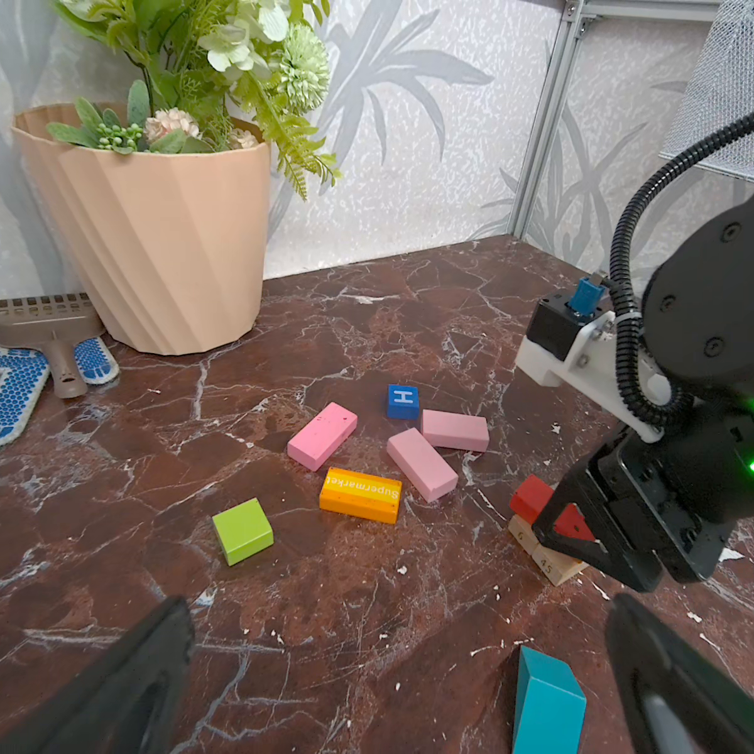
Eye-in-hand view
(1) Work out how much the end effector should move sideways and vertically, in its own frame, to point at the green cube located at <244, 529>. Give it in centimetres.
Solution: Left: 10.0 centimetres; down: 12.3 centimetres.
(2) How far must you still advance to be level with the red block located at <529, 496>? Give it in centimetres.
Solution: 18.2 centimetres.
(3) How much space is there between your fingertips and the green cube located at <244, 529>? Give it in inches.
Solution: 8.5 inches.
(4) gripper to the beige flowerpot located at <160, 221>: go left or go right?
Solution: Left.
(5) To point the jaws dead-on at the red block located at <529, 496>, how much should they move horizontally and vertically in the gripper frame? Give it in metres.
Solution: Right: 0.100 metres; down: 0.129 metres.
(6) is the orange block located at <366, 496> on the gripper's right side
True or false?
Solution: False.
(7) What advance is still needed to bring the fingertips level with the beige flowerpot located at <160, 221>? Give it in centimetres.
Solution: 29.3 centimetres.
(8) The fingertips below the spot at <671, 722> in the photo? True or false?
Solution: False.
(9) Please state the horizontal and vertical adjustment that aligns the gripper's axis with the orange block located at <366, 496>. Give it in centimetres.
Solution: Left: 2.2 centimetres; down: 12.7 centimetres.
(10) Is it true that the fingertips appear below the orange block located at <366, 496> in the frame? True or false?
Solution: True.
